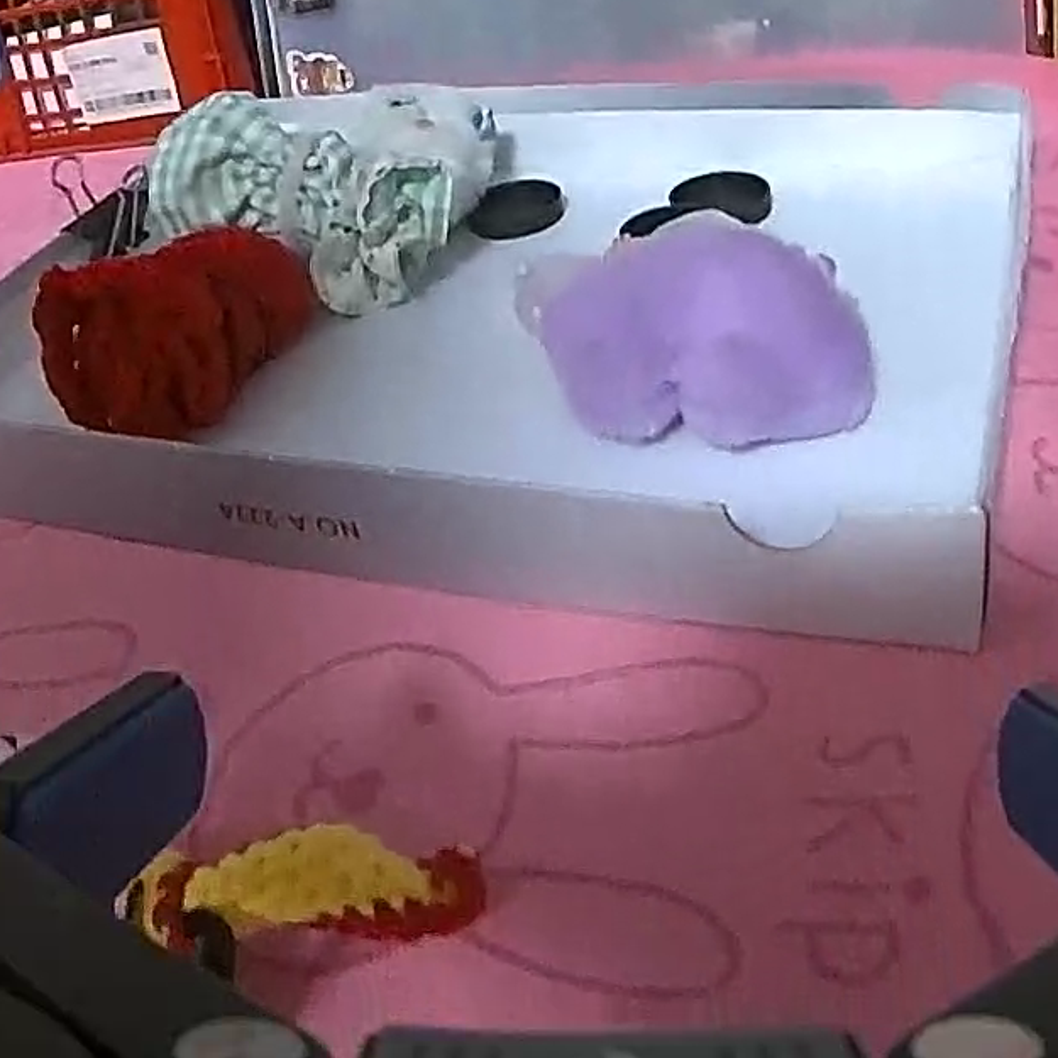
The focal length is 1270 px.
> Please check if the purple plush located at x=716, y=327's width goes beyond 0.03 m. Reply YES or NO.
YES
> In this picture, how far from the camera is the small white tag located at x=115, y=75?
~0.566 m
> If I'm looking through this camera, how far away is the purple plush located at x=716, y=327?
~0.288 m
